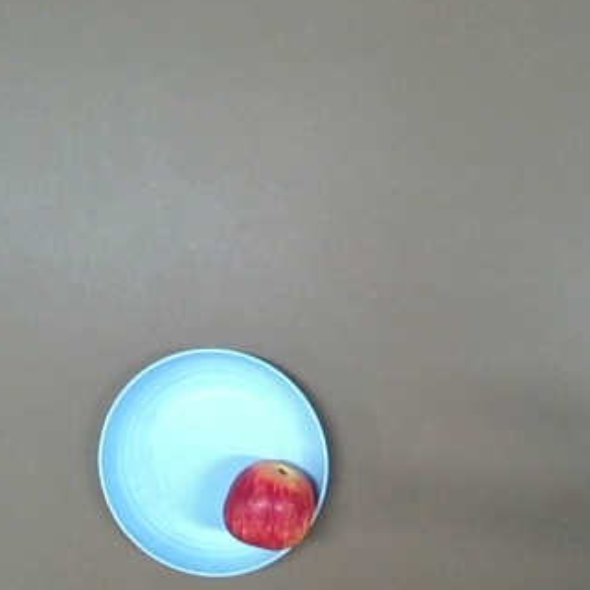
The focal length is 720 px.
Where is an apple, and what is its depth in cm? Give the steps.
Position in the image: (269, 510)
Edges: (255, 544), (286, 462)
Span in the image = sqrt((286 - 255)**2 + (544 - 462)**2) = 88 px
Real span ~ 7.2 cm
Depth = focal length * real span / span in the image = 720 * 7.2 / 88 = 58.9 cm
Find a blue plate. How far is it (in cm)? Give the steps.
Position in the image: (199, 416)
Edges: (145, 552), (277, 369)
Span in the image = sqrt((277 - 145)**2 + (552 - 369)**2) = 226 px
Real span ~ 20.0 cm
Depth = focal length * real span / span in the image = 720 * 20.0 / 226 = 63.7 cm
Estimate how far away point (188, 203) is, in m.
0.614
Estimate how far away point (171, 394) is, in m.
0.623
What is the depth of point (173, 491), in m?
0.633
